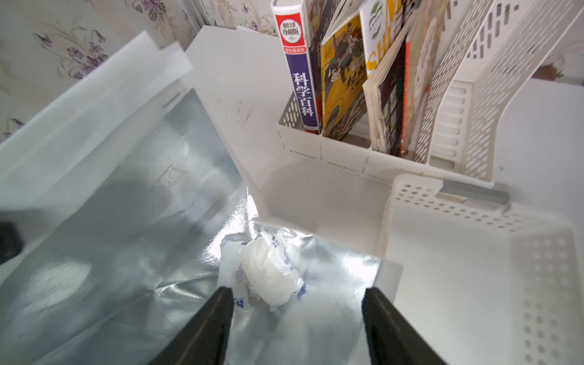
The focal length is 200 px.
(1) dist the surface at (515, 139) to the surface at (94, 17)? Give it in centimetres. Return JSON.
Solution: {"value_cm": 88.9}
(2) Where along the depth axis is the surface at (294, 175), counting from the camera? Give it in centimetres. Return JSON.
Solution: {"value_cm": 41.1}
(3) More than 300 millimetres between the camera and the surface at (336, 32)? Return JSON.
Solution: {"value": false}
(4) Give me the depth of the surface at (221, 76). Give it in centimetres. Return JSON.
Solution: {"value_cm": 54.7}
